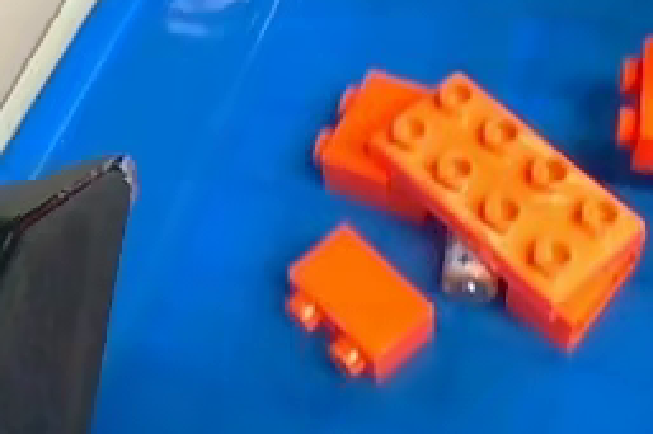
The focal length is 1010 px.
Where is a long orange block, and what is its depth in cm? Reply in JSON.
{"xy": [534, 217], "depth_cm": 21.6}
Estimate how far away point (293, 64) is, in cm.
27.1
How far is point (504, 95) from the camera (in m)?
0.262
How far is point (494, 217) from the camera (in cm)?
21.4
